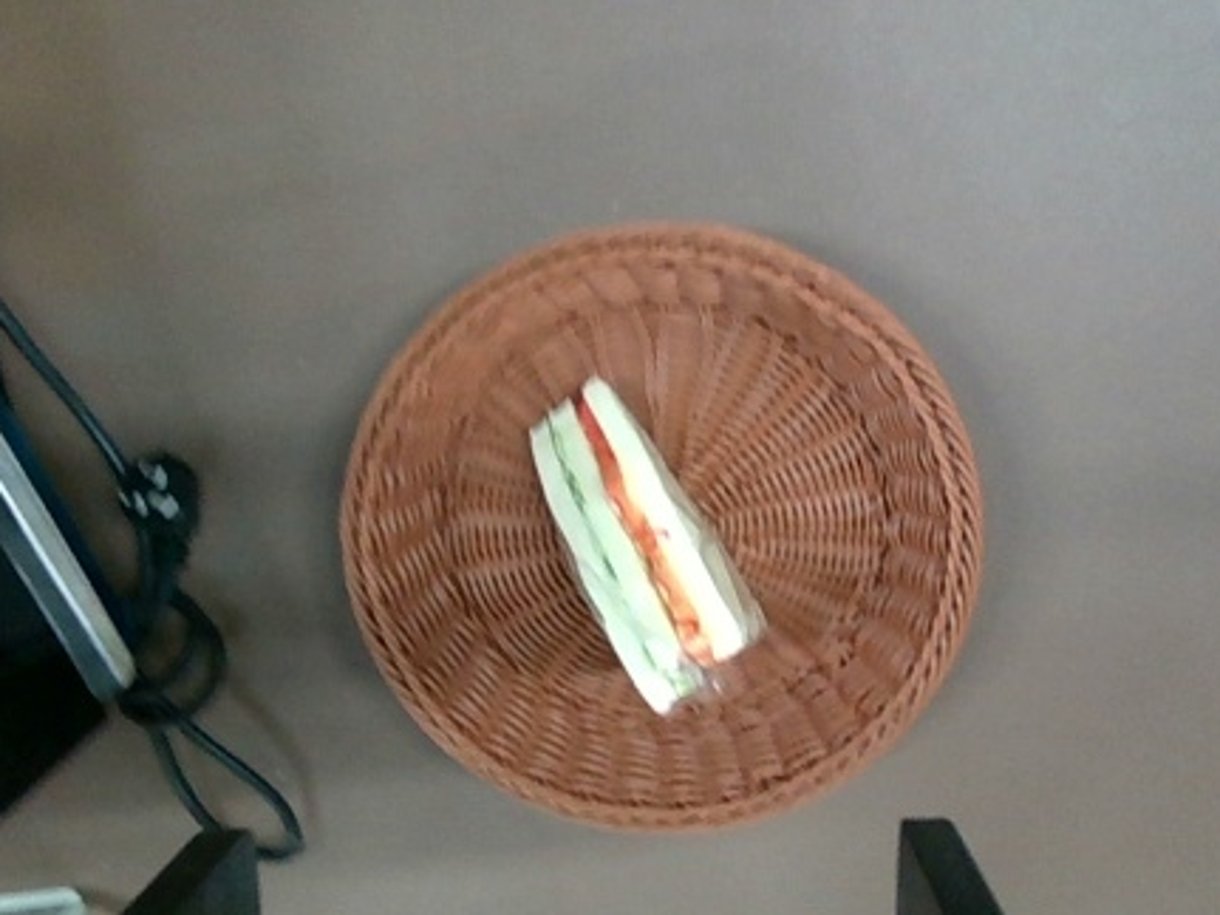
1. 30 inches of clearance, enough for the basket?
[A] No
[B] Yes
[B] Yes
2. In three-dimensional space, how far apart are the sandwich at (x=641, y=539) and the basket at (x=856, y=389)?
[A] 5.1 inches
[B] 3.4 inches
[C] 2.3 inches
[A] 5.1 inches
